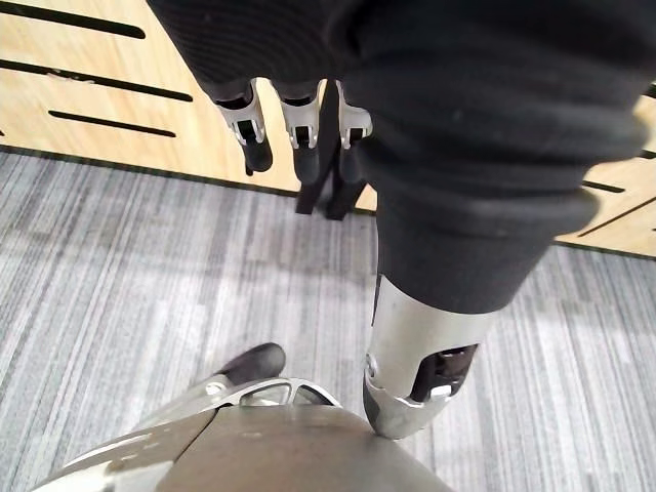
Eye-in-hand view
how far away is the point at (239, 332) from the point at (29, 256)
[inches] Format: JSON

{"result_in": 16.6}

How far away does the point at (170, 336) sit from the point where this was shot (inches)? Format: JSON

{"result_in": 23.0}

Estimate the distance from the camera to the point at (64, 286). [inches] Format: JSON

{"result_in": 22.9}

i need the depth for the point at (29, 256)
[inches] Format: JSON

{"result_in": 23.1}

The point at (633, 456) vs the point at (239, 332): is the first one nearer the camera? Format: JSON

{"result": false}

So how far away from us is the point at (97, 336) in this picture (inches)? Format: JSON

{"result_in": 22.2}

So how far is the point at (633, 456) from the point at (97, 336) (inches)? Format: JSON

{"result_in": 47.1}

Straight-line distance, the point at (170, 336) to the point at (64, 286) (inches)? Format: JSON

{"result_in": 8.7}

